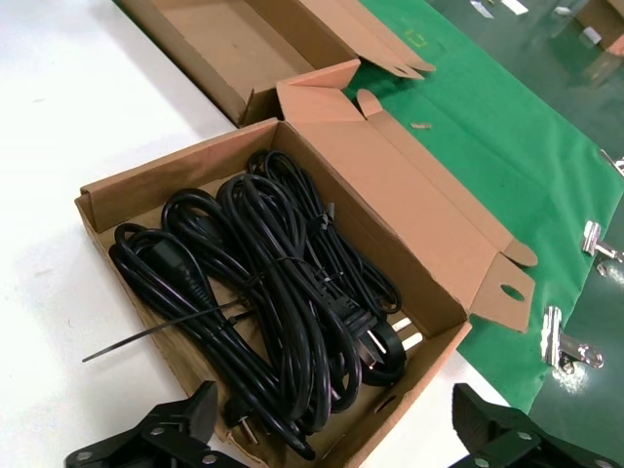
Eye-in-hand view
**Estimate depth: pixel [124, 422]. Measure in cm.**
23.6 cm

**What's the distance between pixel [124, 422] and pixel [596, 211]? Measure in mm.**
662 mm

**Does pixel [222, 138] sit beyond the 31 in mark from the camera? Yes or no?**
no

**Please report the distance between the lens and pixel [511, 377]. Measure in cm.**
36.5 cm

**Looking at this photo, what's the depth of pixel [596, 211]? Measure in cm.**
57.4 cm

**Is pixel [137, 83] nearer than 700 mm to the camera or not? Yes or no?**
yes

